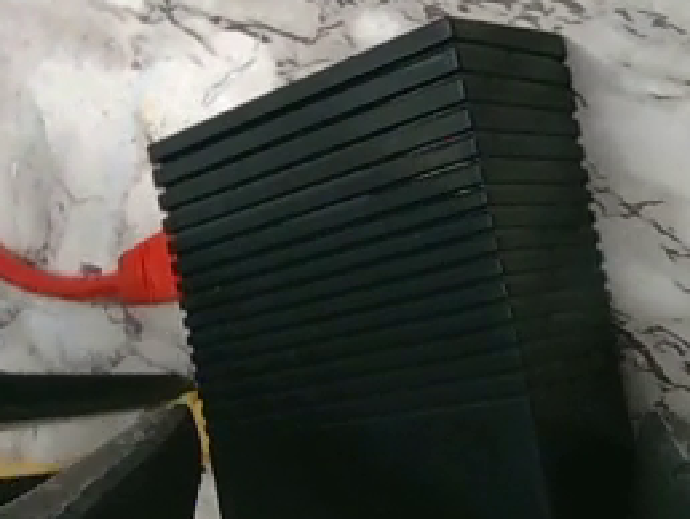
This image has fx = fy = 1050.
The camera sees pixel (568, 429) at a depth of 134 mm.
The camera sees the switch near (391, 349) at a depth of 144 mm.
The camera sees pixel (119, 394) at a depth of 195 mm.
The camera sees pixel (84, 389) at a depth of 190 mm.
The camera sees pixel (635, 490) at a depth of 140 mm.
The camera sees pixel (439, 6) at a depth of 171 mm.
